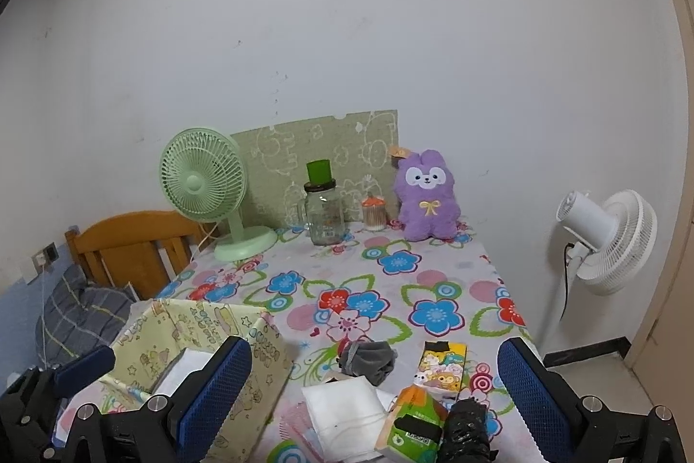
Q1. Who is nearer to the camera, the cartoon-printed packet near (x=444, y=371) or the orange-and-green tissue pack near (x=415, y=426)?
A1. the orange-and-green tissue pack

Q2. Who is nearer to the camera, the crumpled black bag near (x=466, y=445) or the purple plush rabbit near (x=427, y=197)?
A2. the crumpled black bag

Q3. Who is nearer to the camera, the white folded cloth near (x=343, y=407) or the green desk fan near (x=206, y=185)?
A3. the white folded cloth

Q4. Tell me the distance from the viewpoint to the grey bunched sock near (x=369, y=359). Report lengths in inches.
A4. 12.5 inches

